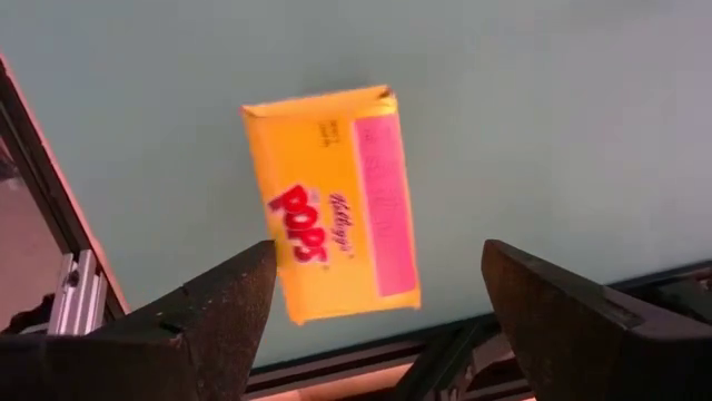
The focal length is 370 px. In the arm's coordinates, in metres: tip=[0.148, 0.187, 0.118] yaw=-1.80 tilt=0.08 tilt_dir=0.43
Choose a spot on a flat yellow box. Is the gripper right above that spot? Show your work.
Flat yellow box: pixel (338, 201)
Where the gripper would land: (392, 260)
Offset right in the image ≈ -0.016 m
Offset up in the image ≈ 0.019 m
Image right, in the arm's axes = (cos(yaw), sin(yaw)) = (cos(-1.80), sin(-1.80)) = (-0.227, -0.974)
Image up, in the arm's axes = (-sin(yaw), cos(yaw)) = (0.974, -0.227)
Move = offset right * image right + offset up * image up = -0.016 * (-0.227, -0.974) + 0.019 * (0.974, -0.227) = (0.022, 0.011) m
New position = tip + move = (0.148, 0.187) + (0.022, 0.011) = (0.170, 0.198) m
Length of the move = sqrt(0.022^2 + 0.011^2) = 0.025 m
Lined up (within 0.02 m)? 0.025 >= 0.02, so no
